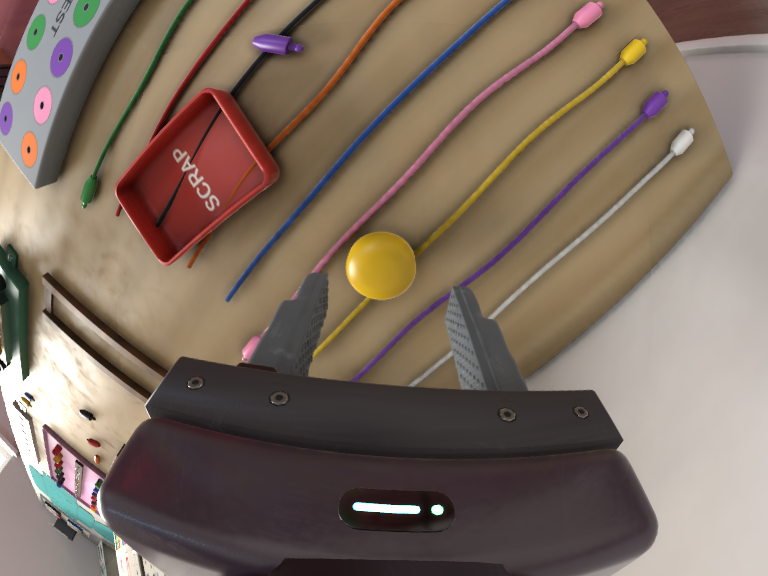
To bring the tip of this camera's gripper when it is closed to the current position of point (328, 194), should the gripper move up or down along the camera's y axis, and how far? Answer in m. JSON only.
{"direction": "up", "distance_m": 0.065}

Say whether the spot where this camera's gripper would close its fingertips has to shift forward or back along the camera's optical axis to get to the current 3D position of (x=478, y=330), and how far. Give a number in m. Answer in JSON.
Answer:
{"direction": "back", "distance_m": 0.040}

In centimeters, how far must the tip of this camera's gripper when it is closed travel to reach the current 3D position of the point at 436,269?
7.9

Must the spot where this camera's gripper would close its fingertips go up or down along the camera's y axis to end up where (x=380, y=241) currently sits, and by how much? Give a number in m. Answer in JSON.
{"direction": "up", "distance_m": 0.031}

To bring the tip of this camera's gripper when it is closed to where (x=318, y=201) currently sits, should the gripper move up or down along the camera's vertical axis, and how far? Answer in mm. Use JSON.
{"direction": "up", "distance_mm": 61}

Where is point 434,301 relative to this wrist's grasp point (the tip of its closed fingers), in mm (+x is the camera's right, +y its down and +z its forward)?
(34, 5, 81)

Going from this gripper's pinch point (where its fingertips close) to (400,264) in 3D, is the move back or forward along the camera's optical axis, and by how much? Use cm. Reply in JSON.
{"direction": "forward", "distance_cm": 3.1}

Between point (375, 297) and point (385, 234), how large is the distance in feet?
0.128

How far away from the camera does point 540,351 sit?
264 millimetres

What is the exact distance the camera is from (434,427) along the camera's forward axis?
66mm

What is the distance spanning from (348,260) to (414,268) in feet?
0.129

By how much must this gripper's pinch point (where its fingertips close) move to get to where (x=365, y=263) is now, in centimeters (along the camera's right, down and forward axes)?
(-1.3, -1.9, 3.1)

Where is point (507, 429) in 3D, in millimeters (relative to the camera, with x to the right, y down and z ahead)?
(27, 30, 66)

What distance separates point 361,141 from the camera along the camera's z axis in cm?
19.3

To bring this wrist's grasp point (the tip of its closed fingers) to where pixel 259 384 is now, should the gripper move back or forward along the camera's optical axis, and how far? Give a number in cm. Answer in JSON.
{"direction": "back", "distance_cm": 9.3}

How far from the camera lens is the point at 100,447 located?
384 millimetres

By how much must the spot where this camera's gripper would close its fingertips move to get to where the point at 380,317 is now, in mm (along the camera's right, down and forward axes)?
(-5, 17, 88)

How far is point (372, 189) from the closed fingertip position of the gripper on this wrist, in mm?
82

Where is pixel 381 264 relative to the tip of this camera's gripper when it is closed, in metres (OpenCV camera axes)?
(-0.004, -0.018, 0.030)
